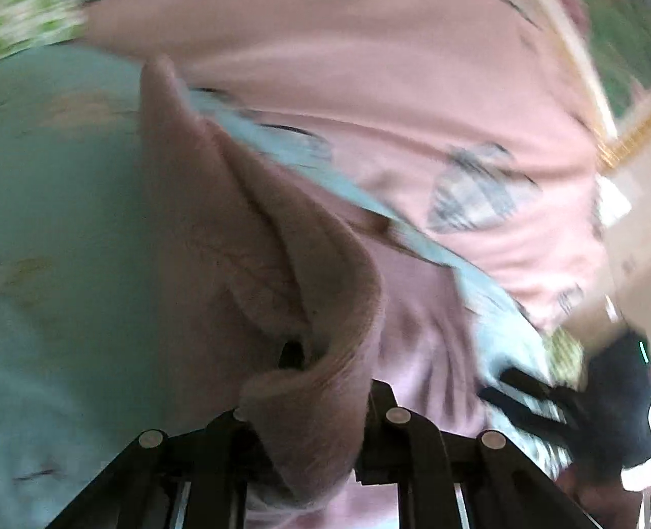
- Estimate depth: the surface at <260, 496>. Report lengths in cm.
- 7.1 centimetres
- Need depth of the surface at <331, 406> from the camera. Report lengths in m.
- 0.074 metres
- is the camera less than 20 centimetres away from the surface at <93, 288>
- Yes
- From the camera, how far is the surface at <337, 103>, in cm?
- 30.0 centimetres
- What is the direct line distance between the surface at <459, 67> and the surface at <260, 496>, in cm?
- 39.3 centimetres
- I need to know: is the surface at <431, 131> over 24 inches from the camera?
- No
